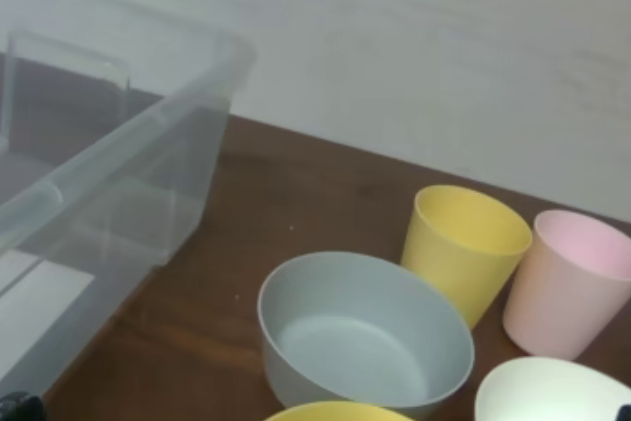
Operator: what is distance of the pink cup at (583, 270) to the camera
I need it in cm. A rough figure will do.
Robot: 34 cm from the camera.
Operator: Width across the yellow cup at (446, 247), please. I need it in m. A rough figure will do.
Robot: About 0.07 m across.
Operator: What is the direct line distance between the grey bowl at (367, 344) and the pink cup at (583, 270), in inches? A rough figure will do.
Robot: The distance is about 5 in.
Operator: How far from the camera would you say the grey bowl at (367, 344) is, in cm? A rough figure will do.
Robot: 36 cm, roughly.
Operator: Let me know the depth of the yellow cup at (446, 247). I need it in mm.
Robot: About 339 mm.
